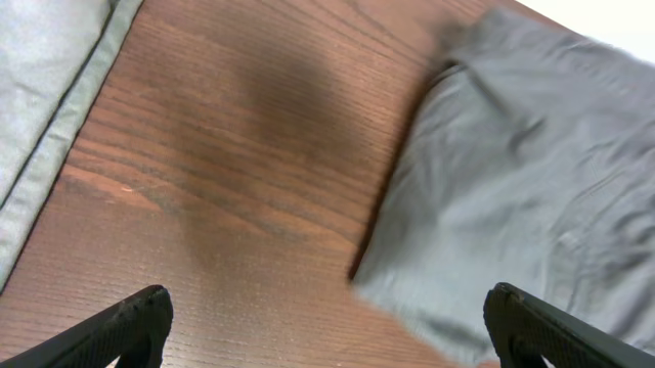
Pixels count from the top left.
- gripper move toward the fabric located at 62,35 (inches): 6.9 to the left; 2.6 up; 6.6 forward
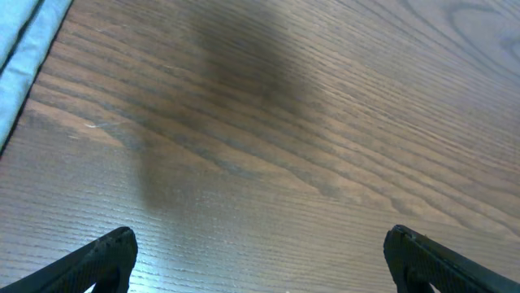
- gripper move toward the fabric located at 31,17 (inches): 5.9 to the left; 2.9 up; 4.7 forward
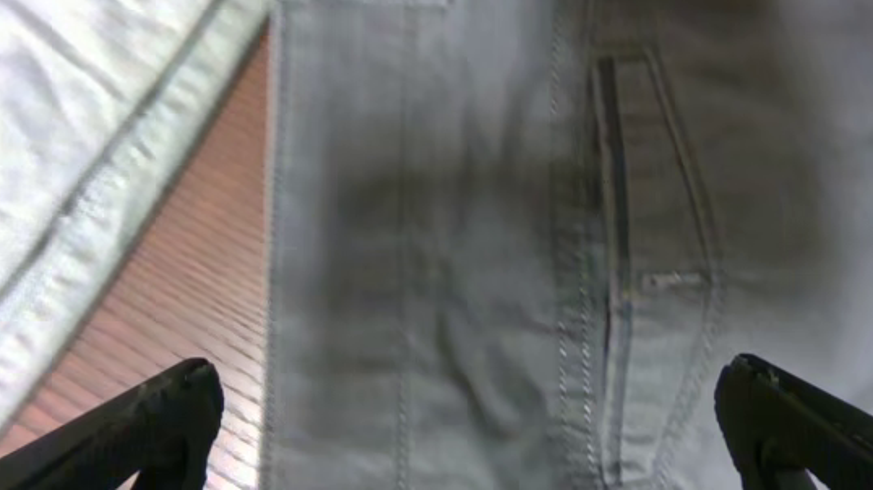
- gripper move toward the grey cloth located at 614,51 (inches): 1.9 to the right; 1.5 up; 4.5 forward
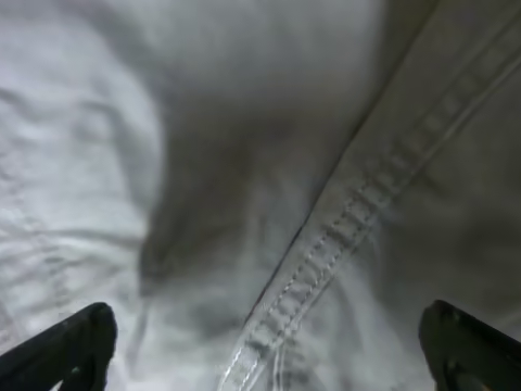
- gripper move toward the grey cloth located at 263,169 (inches): 0.1 to the left; 1.2 up; 1.3 forward
